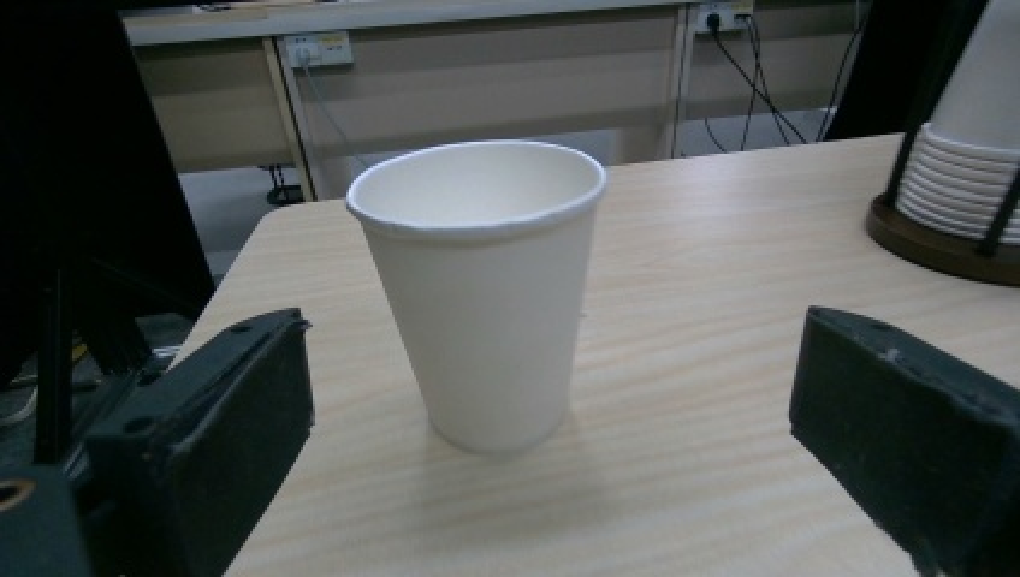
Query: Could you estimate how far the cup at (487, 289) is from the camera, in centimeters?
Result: 13.7 cm
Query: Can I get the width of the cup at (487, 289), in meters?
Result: 0.060 m
